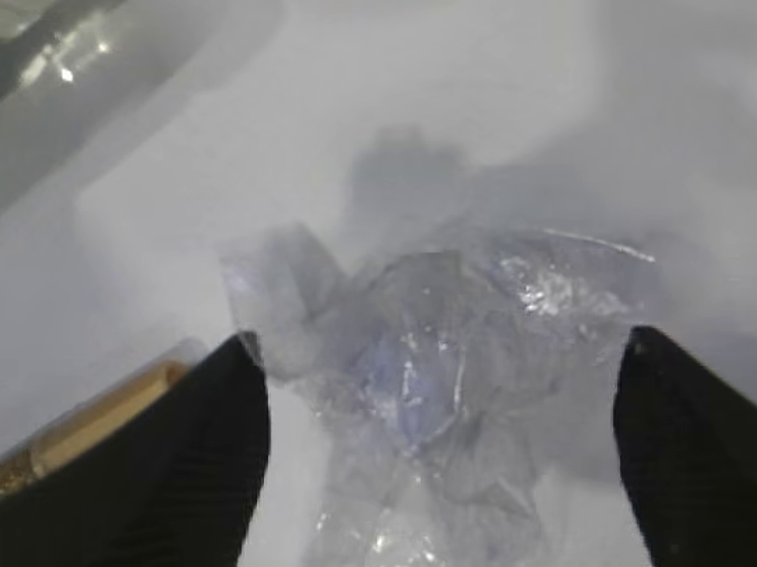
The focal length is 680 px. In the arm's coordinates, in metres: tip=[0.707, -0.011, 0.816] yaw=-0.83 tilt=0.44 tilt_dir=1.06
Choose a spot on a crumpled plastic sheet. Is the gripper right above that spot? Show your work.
Crumpled plastic sheet: pixel (444, 358)
Spot straight below the gripper: (442, 343)
Offset right in the image ≈ 0.001 m
Offset up in the image ≈ -0.002 m
Image right, in the arm's axes = (cos(yaw), sin(yaw)) = (cos(-0.83), sin(-0.83)) = (0.675, -0.738)
Image up, in the arm's axes = (-sin(yaw), cos(yaw)) = (0.738, 0.675)
Move = offset right * image right + offset up * image up = 0.001 * (0.675, -0.738) + (-0.002) * (0.738, 0.675) = (-0.001, -0.002) m
Goal = tip + move = (0.707, -0.011) + (-0.001, -0.002) = (0.706, -0.013) m
Distance to move = sqrt((-0.001)^2 + (-0.002)^2) = 0.002 m
Lined up (within 0.02 m)? 0.002 < 0.02, so yes
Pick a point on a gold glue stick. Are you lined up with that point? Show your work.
Gold glue stick: pixel (80, 435)
Spot straight below the gripper: (442, 343)
Offset right in the image ≈ -0.075 m
Offset up in the image ≈ -0.021 m
Image right, in the arm's axes = (cos(yaw), sin(yaw)) = (cos(-0.83), sin(-0.83)) = (0.675, -0.738)
Image up, in the arm's axes = (-sin(yaw), cos(yaw)) = (0.738, 0.675)
Move = offset right * image right + offset up * image up = -0.075 * (0.675, -0.738) + (-0.021) * (0.738, 0.675) = (-0.066, 0.041) m
Goal = tip + move = (0.707, -0.011) + (-0.066, 0.041) = (0.641, 0.030) m
Distance to move = sqrt((-0.066)^2 + 0.041^2) = 0.078 m
Lined up (within 0.02 m)? 0.078 >= 0.02, so no
